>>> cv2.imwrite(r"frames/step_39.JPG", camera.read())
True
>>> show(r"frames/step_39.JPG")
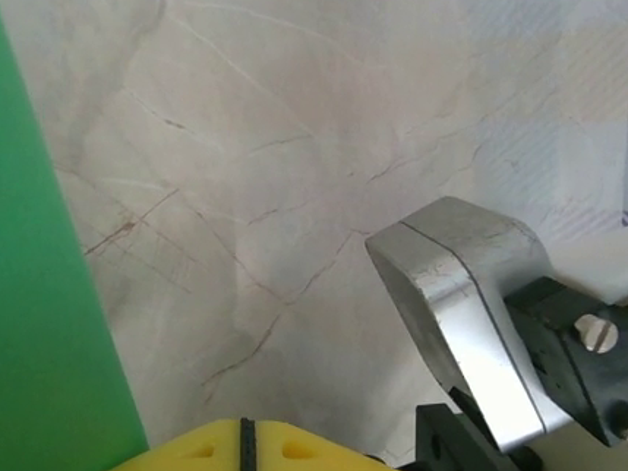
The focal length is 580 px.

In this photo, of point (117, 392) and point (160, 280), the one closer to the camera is point (117, 392).
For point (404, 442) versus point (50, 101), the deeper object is point (404, 442).
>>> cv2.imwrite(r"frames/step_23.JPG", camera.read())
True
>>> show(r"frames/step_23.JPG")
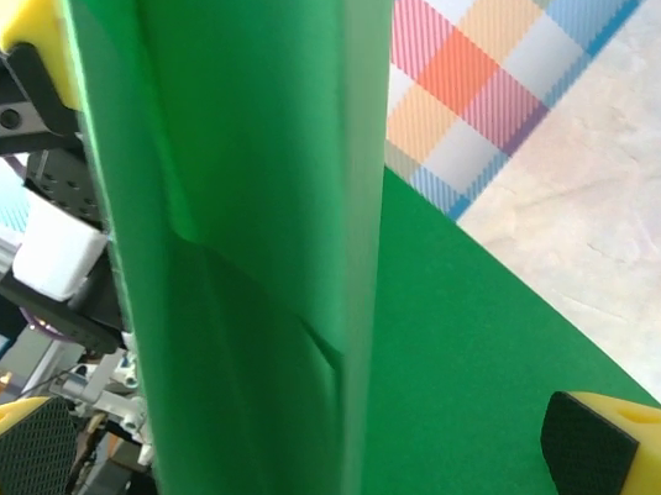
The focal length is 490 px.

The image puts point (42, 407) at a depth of 8.2 centimetres.
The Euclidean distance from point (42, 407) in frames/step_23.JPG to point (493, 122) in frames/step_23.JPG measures 74.3 centimetres.
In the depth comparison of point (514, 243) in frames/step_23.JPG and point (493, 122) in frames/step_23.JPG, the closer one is point (514, 243) in frames/step_23.JPG.
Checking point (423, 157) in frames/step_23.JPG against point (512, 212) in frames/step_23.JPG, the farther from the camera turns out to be point (423, 157) in frames/step_23.JPG.
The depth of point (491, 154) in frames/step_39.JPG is 26.1 centimetres.
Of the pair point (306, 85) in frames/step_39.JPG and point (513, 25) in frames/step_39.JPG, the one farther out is point (513, 25) in frames/step_39.JPG.
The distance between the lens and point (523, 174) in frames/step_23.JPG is 64.5 centimetres.
